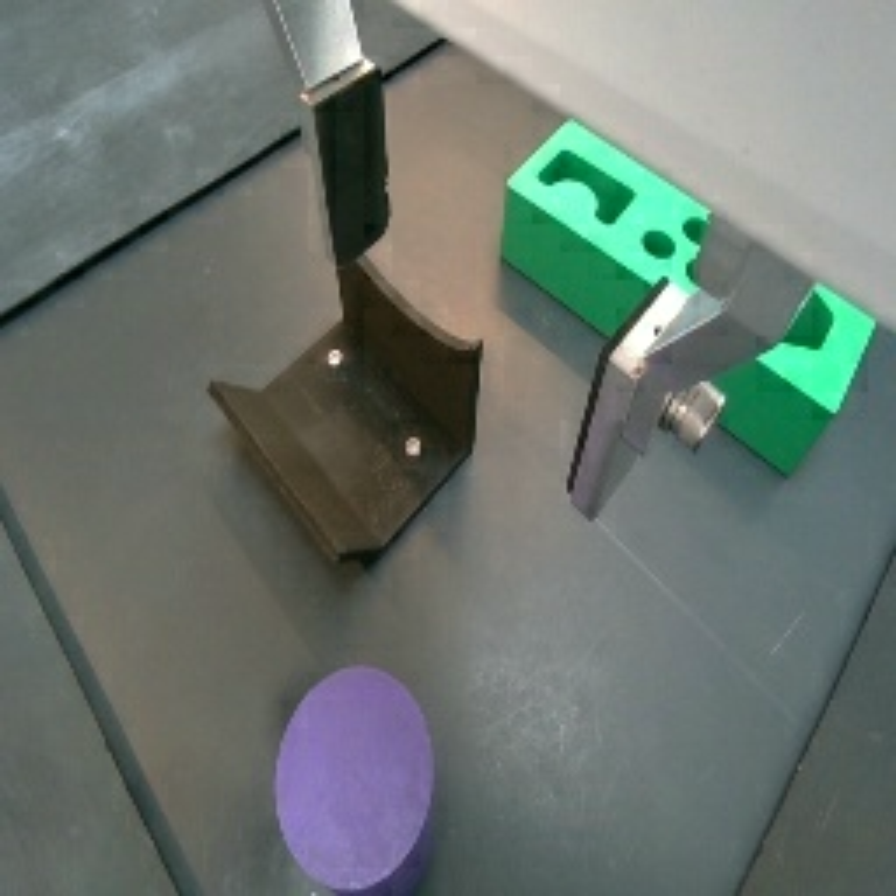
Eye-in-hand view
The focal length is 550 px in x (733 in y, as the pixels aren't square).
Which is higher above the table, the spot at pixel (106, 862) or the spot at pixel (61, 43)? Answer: the spot at pixel (61, 43)
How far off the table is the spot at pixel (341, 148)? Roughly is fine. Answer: 20 cm
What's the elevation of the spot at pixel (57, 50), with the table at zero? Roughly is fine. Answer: 8 cm
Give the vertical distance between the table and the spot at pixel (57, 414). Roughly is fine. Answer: 0 cm
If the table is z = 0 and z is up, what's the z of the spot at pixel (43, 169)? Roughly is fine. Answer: 4 cm
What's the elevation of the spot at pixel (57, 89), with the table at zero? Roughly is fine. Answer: 7 cm
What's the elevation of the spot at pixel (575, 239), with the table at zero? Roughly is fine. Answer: 4 cm
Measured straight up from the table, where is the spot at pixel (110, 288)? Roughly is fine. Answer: 0 cm
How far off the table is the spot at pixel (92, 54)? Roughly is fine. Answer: 7 cm
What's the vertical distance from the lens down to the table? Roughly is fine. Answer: 29 cm
